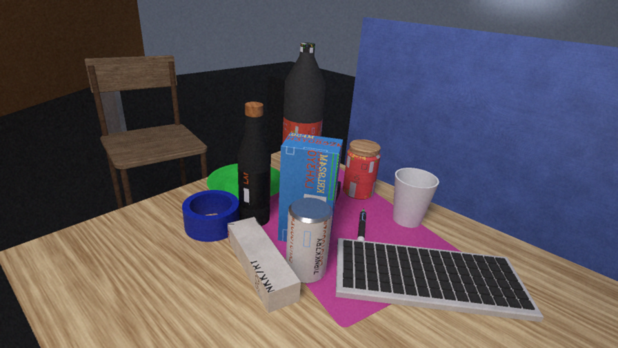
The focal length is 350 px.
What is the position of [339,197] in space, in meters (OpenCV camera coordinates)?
(0.068, 0.052, 0.789)

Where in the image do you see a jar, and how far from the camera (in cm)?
[361, 169], 74.4 cm

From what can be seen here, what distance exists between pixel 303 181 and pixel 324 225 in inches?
3.90

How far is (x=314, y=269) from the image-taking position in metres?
0.53

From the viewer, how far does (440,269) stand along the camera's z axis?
1.883ft

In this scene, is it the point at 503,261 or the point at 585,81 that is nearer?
the point at 503,261

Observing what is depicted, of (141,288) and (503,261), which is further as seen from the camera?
(503,261)

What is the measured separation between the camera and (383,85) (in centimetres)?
110.2

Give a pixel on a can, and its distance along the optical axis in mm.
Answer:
(308, 238), 504 mm

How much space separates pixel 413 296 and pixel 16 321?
62.49 inches

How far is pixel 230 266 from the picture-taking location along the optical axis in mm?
571

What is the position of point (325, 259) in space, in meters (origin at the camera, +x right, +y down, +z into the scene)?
(0.026, 0.134, 0.546)

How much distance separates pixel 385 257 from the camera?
0.59m

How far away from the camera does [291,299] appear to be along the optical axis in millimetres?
506

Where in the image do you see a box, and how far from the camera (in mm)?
(307,173), 565 mm

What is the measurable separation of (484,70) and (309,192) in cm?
62.5

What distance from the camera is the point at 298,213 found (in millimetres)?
505

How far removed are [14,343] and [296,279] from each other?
1.39m

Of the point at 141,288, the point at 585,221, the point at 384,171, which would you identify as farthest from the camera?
the point at 384,171

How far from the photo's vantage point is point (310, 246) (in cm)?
51.1
